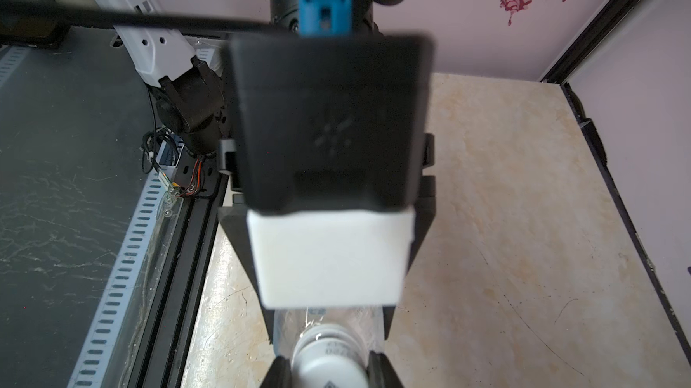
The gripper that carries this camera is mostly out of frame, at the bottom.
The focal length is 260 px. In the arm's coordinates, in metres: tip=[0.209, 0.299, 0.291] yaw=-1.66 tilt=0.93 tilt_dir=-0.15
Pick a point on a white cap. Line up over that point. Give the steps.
White cap: at (330, 377)
Where the gripper would land: (329, 369)
Offset right in the picture ≈ -0.001 m
Offset up in the picture ≈ -0.003 m
Picture right, in the arm's axes = (cos(yaw), sin(yaw)) = (cos(-1.66), sin(-1.66)) = (-0.089, -0.996)
Picture up, in the arm's axes = (-sin(yaw), cos(yaw)) = (0.996, -0.089)
Move = offset right × picture right + offset up × picture up = -0.001 × (-0.089, -0.996) + (-0.003) × (0.996, -0.089) = (-0.003, 0.001) m
New position = tip + move = (0.209, 0.299) + (-0.003, 0.001) = (0.206, 0.300) m
Length of the move = √((-0.003)² + 0.001²) = 0.003 m
Lined up already (within 0.02 m)? 0.003 < 0.02, so yes
